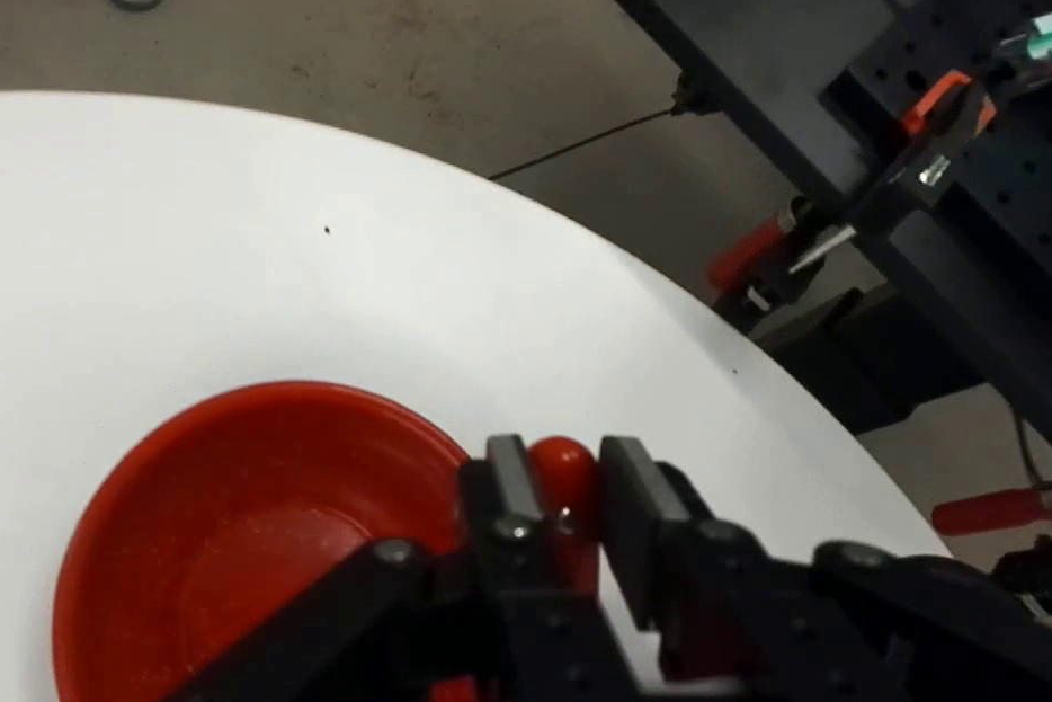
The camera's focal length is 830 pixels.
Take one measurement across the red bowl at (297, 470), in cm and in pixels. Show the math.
Actual size ≈ 14.1 cm
Edge pixels: (53, 629), (424, 420)
Size in the image = √((424 − 53)² + (629 − 420)²) = 426 px
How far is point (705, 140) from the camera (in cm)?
137.7
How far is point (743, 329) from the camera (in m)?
0.415
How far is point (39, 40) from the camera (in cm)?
121.6
